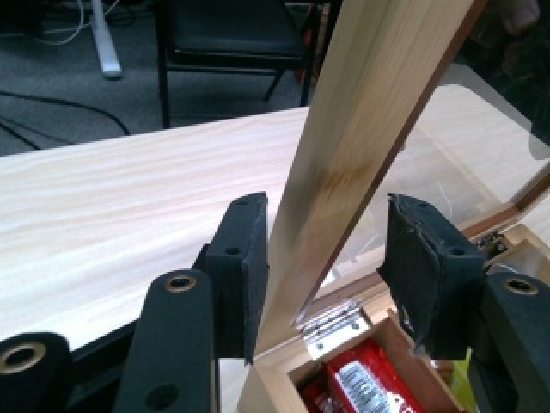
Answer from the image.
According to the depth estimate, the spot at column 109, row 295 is 26.1 cm from the camera.
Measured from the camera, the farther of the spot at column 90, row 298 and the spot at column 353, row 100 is the spot at column 90, row 298.
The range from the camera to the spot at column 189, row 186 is 34.2 cm.
